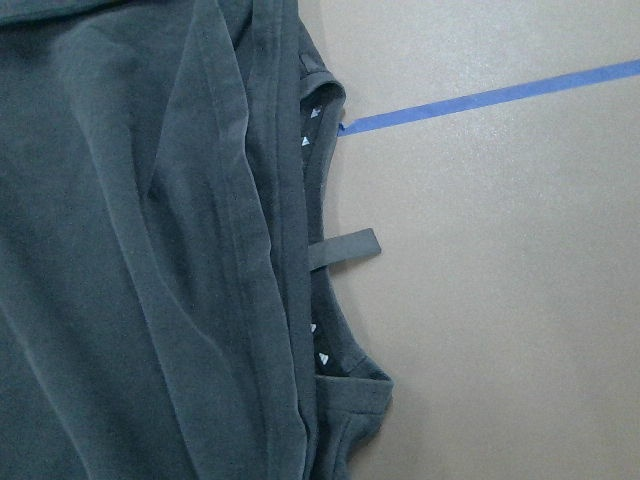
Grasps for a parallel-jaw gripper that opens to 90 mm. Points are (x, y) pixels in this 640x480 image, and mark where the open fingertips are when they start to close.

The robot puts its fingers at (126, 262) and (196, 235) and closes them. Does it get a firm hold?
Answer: No

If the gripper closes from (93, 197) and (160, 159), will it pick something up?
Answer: Yes

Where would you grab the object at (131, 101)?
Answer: [[101, 216], [160, 188]]

